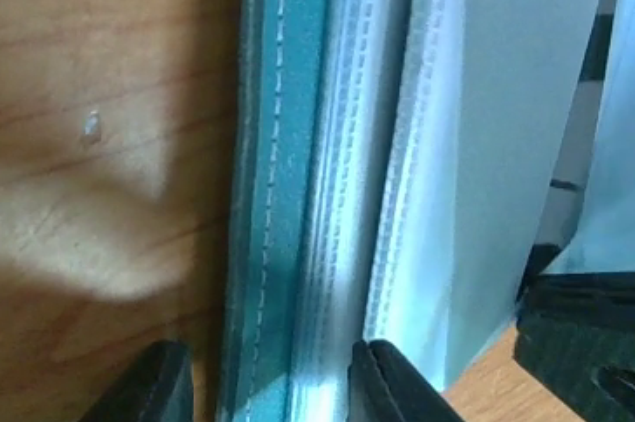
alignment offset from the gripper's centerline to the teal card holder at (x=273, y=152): 0 mm to the right and 34 mm up
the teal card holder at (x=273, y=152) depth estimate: 85 mm
